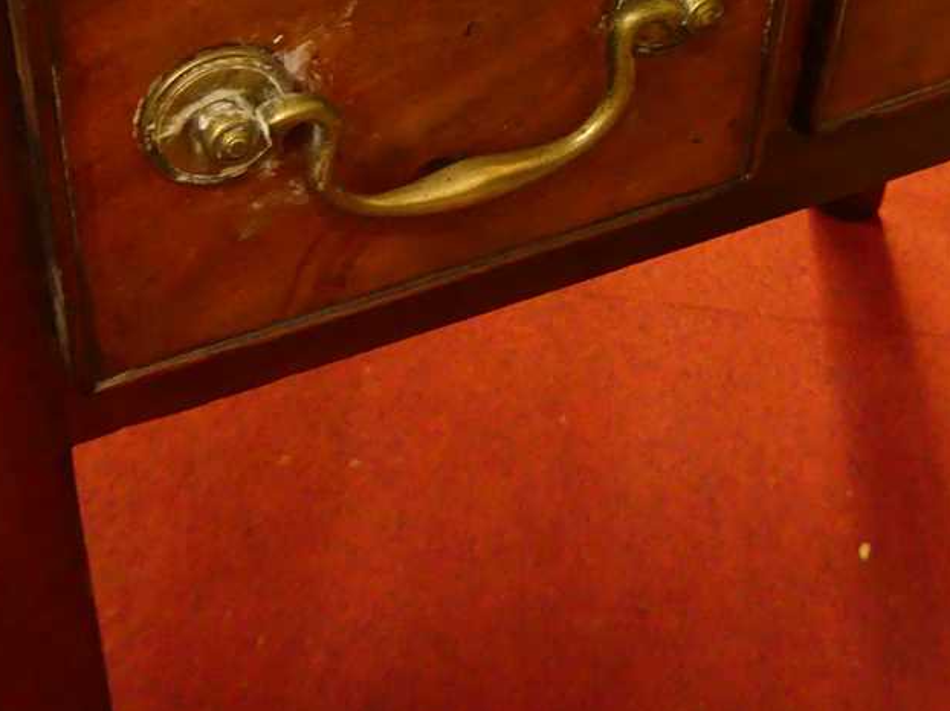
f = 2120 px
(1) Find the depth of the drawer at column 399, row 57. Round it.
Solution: 48 cm
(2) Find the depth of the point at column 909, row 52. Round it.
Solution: 57 cm
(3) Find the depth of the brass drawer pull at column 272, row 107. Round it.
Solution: 47 cm
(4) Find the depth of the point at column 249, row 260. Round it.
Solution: 50 cm
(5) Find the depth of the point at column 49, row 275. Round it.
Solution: 49 cm
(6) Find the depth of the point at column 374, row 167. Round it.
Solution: 50 cm
